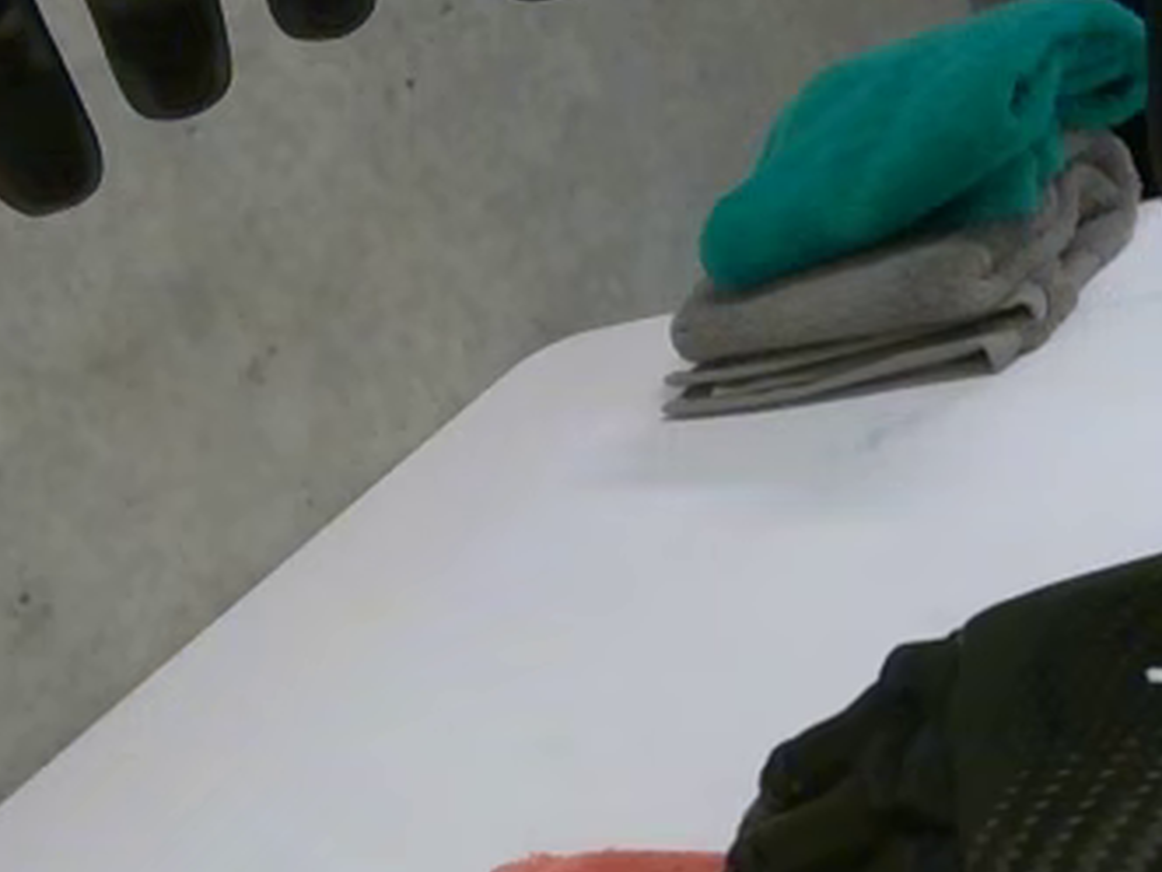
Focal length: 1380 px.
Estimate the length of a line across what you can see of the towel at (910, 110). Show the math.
True span ≈ 8.9 cm
Edge pixels: (889, 48), (949, 224)
Span in the image = √((949 - 889)² + (224 - 48)²) = 186 px
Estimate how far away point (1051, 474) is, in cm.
52.1
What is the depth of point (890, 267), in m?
0.631
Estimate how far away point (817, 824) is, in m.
0.264
